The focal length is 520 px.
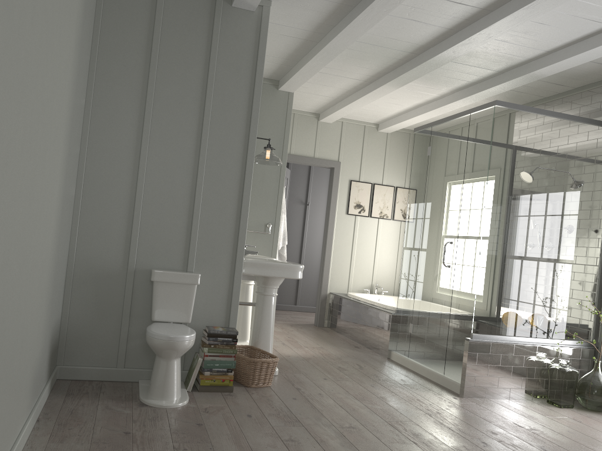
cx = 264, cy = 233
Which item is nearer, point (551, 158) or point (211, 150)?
point (211, 150)

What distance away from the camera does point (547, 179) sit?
426 cm

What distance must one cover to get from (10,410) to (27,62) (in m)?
1.32

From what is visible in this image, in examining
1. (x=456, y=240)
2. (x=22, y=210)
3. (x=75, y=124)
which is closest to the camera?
(x=22, y=210)

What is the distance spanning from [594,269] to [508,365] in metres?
1.16

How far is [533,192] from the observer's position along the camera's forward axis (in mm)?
4229

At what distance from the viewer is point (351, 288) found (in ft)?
22.8

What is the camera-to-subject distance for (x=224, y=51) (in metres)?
3.68

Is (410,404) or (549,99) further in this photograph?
(549,99)

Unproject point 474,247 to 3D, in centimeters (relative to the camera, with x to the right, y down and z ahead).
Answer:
(169, 11, 419)

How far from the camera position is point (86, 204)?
346 cm

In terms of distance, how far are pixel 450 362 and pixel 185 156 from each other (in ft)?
8.99

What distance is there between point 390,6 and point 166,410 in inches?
116

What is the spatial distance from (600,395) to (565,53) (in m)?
2.64

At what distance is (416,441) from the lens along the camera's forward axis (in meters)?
2.99

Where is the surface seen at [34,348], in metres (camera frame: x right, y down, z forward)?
(-1.09, 0.54, 2.46)

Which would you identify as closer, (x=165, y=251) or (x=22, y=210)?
(x=22, y=210)

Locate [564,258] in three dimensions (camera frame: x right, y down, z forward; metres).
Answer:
(2.49, 0.20, 4.32)

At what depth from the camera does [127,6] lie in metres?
3.51

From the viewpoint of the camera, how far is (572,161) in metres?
4.32

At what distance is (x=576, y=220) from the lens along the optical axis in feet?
14.2

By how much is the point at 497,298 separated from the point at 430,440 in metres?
1.60

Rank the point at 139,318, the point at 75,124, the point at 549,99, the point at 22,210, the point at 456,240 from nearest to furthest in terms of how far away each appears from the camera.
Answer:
the point at 22,210 < the point at 75,124 < the point at 139,318 < the point at 456,240 < the point at 549,99
